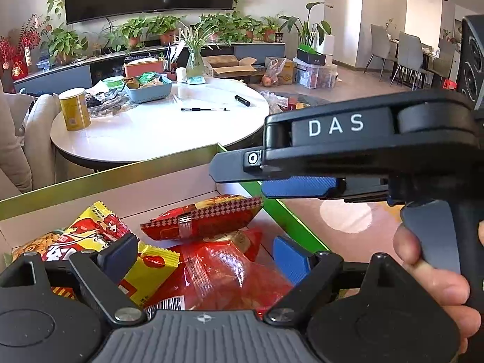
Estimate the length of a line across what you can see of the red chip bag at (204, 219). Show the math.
True span ≈ 9.1 cm
Edge pixels: (147, 235), (262, 204)
Apparent span = √((262 - 147)² + (235 - 204)²) = 119 px
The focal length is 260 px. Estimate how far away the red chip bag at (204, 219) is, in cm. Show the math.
Distance = focal length · true span / apparent span = 260 · 9.1 / 119 = 19.9 cm
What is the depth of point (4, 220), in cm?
21.6
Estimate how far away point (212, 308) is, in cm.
13.9
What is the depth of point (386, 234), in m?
0.252
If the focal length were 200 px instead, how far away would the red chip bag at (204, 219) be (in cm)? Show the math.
Distance = focal length · true span / apparent span = 200 · 9.1 / 119 = 15.3 cm
